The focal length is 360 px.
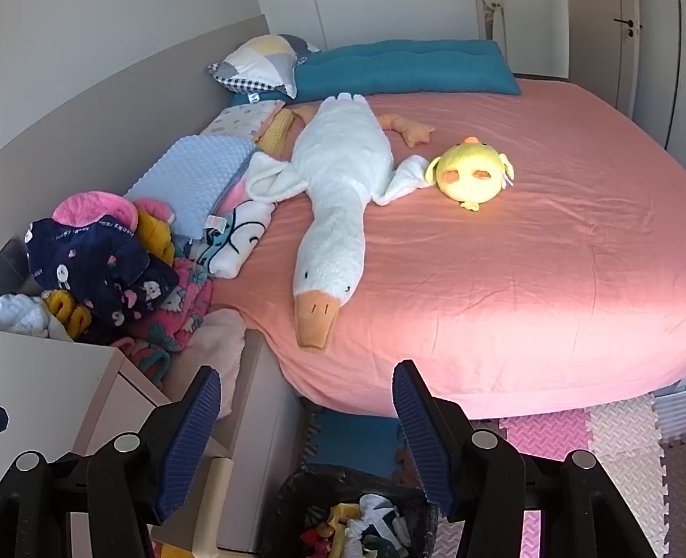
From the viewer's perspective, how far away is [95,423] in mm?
275

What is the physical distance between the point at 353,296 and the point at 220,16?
175.2cm

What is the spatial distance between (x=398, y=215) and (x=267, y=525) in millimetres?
797

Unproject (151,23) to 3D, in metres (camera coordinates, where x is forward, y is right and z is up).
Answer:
(0.953, -0.685, 0.970)

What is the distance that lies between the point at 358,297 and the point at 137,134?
0.885 metres

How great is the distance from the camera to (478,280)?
0.698 m

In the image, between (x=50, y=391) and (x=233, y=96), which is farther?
(x=233, y=96)

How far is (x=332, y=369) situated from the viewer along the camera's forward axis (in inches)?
30.32

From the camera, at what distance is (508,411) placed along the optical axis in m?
0.856

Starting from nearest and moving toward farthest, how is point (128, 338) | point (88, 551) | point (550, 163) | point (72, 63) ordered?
point (88, 551), point (128, 338), point (72, 63), point (550, 163)

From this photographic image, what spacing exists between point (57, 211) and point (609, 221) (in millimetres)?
1290

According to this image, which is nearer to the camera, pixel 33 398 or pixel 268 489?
pixel 33 398

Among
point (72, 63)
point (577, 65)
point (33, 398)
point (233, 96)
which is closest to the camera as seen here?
point (33, 398)

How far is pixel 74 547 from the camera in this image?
199 millimetres

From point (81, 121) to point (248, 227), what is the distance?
1.885 ft

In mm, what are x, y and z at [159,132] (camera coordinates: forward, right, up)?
(1069, -632, 520)

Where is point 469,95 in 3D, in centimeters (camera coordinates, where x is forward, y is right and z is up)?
(144.0, 60.2, 83.9)

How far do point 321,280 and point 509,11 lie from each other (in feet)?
13.056

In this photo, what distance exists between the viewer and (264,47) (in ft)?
4.883

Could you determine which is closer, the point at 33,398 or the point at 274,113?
the point at 33,398

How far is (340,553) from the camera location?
0.687 m

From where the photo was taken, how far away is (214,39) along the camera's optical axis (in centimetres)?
142.0

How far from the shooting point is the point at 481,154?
0.816m
